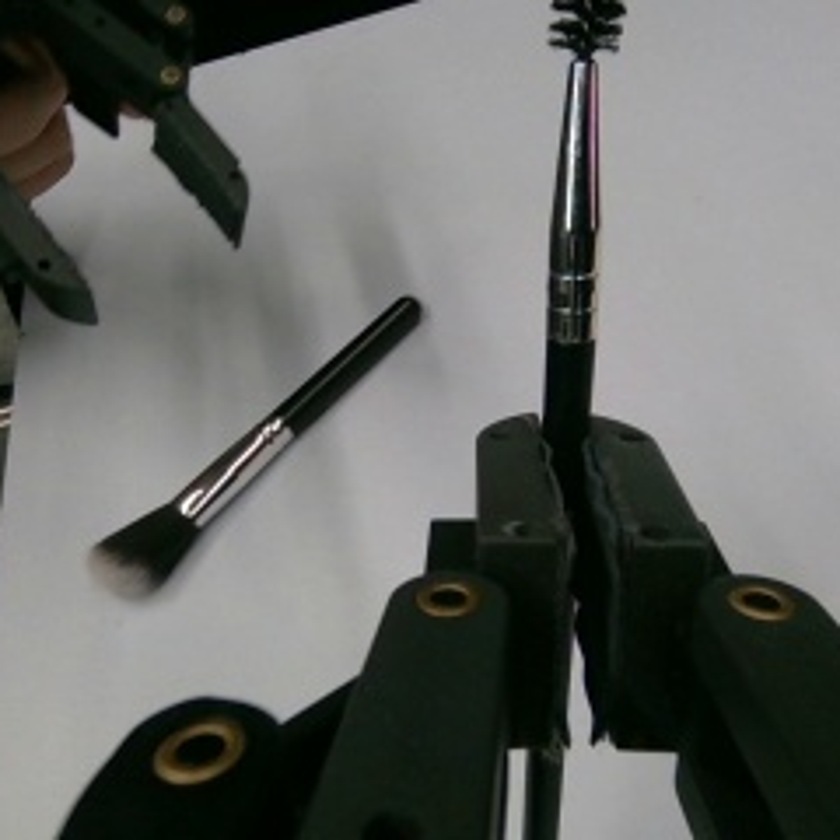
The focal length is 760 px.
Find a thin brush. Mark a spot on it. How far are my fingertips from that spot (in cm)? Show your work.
Where the fingertips would meet: pixel (542, 464), depth ≈ 11.2 cm
Thin brush: pixel (134, 558), depth ≈ 24.4 cm
Ahead = object depth − fingertip depth = 24.4 − 11.2 = 13.2 cm
Right of the fingertips ≈ -12.0 cm
Down from the fingertips ≈ 3.8 cm
Distance = √(ahead² + right² + down²) = √(13.2² + (-12.0)² + 3.8²) = 18.2 cm
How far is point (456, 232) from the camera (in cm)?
34.0
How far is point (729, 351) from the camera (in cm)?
27.2
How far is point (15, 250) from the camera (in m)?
0.190
